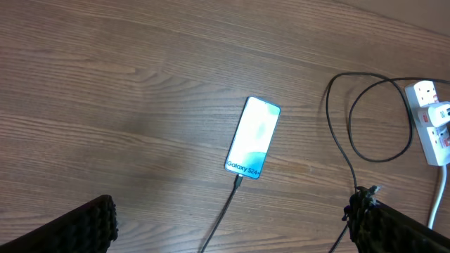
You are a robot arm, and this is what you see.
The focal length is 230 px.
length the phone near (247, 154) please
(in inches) 6.1 inches end to end.
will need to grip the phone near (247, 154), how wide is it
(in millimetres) Best guess: 73 millimetres.
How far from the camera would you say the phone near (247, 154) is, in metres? It's about 0.461 metres away.
